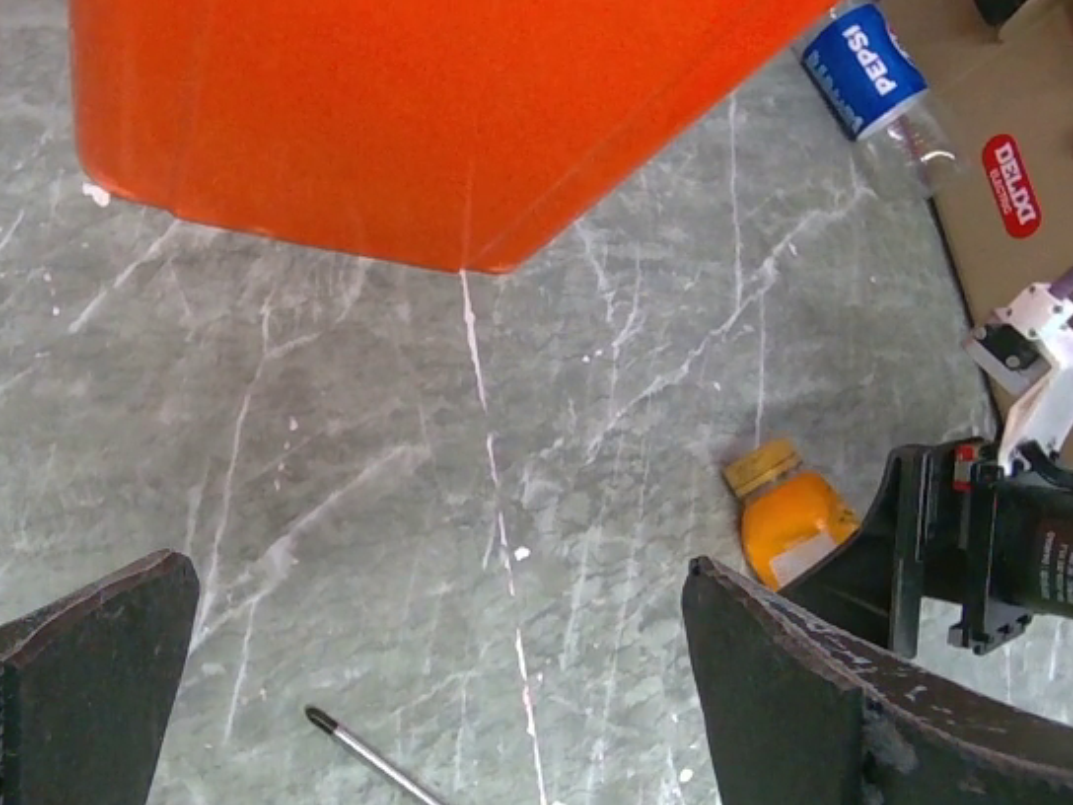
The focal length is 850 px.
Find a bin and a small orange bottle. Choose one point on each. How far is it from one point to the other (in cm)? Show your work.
Bin: at (401, 129), depth ≈ 32.3 cm
Small orange bottle: at (801, 523), depth ≈ 46.7 cm
Difference in the image plane ≈ 26.2 cm
Depth difference = 46.7 - 32.3 = 14.4 cm
Total distance = √(difference in the image plane² + depth difference²) = √(26.2² + 14.4²) = 29.9 cm
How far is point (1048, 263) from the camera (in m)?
0.583
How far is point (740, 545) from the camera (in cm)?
49.0
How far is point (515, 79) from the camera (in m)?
0.300
